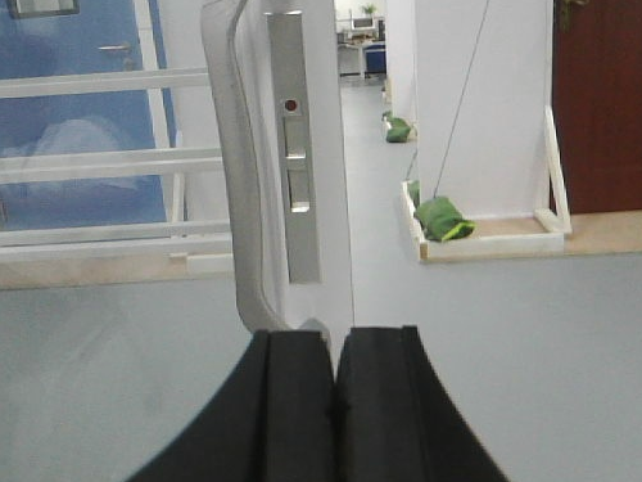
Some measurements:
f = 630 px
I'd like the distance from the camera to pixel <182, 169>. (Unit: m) approx. 0.523 metres
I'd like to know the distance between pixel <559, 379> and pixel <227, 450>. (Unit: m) approx. 1.877 metres
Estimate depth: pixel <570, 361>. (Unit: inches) approx. 74.0 inches
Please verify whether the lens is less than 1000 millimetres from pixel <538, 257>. no
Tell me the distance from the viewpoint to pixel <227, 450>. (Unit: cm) approx. 8.4 centimetres
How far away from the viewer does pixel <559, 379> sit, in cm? approx. 179.7 centimetres
